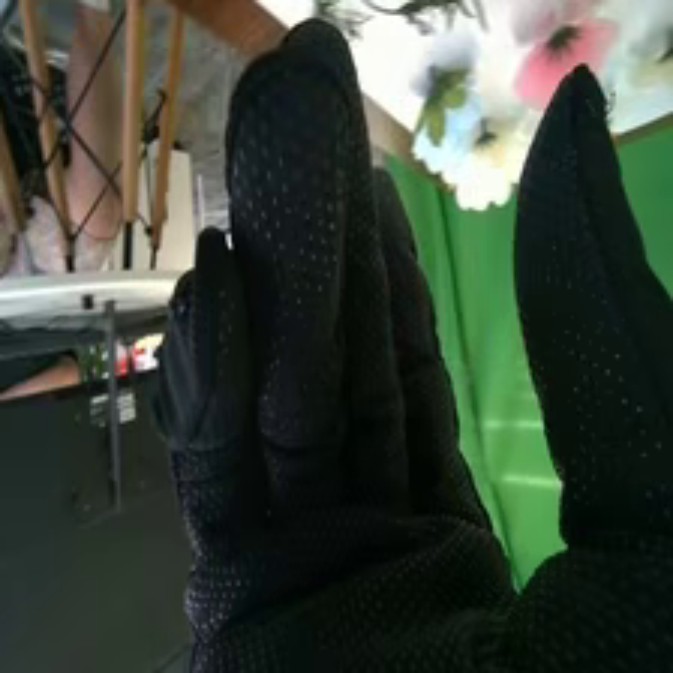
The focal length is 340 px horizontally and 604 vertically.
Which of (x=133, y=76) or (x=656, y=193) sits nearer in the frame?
(x=133, y=76)

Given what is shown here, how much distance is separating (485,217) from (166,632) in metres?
1.26

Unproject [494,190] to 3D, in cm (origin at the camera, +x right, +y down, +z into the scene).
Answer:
(13.4, -7.0, 29.4)

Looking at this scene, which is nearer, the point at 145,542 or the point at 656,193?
the point at 145,542

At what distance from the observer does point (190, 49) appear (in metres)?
1.63

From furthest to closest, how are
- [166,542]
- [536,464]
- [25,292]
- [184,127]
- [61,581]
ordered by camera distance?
1. [184,127]
2. [536,464]
3. [166,542]
4. [61,581]
5. [25,292]

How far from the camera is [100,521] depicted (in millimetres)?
666

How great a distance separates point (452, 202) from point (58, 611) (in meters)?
1.36

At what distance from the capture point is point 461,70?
0.23 m

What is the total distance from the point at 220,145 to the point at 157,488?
6.017ft

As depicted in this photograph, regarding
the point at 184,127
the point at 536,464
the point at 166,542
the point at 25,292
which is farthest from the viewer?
the point at 184,127

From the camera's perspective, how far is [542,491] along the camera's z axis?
1.22 metres

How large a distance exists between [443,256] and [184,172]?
1695 millimetres

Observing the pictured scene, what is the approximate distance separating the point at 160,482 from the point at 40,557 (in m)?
0.20

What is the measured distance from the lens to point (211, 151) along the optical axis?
7.613 feet

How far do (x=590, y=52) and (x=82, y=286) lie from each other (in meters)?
0.66

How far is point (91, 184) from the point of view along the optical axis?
0.96 meters

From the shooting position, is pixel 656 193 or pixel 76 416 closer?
pixel 76 416

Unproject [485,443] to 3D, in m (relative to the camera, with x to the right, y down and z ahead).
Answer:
(0.569, 0.240, 1.324)

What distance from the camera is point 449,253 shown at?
4.546 ft

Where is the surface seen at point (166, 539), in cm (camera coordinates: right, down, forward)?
(-38.0, 25.3, 74.1)

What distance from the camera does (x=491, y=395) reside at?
130.8cm

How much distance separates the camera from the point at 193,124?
205.6 centimetres
